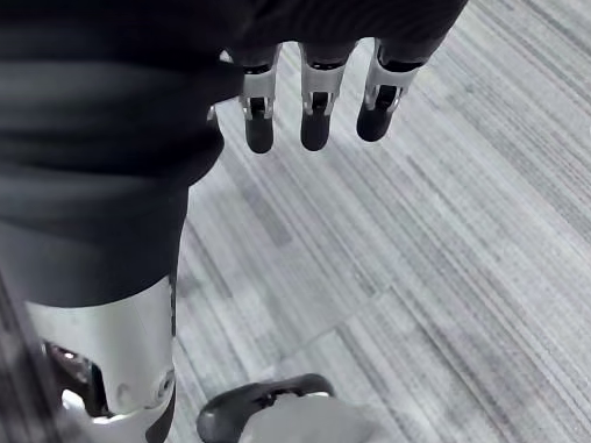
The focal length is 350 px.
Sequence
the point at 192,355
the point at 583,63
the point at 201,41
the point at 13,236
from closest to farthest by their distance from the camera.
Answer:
the point at 201,41 → the point at 13,236 → the point at 192,355 → the point at 583,63

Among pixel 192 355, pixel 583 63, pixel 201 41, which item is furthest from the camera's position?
pixel 583 63

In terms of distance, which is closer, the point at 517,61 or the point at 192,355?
the point at 192,355

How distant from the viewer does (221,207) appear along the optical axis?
630 mm

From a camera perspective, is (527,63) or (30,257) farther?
(527,63)

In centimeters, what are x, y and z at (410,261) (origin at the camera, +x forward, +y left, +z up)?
(60.3, -18.9, -6.6)

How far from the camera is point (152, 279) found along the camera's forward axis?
0.124 meters

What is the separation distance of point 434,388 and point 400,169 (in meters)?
0.363

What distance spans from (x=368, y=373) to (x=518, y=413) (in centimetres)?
21.9

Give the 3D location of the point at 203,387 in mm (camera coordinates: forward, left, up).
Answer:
(532, 142, -254)

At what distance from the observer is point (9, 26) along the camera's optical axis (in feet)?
0.126

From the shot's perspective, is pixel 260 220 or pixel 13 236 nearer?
pixel 13 236

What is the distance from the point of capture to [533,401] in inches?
21.37

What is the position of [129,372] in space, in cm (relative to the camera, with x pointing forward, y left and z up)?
(14.4, 6.9, -6.3)

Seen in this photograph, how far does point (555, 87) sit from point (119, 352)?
873 mm

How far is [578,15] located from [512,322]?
68.1cm

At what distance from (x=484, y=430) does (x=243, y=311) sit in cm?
39.1

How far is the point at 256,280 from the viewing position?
0.587 meters

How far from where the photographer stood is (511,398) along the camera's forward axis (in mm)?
544

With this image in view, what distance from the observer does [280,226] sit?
0.620m

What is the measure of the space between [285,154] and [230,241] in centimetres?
19.5

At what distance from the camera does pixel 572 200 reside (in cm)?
63.9

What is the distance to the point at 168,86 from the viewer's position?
51mm
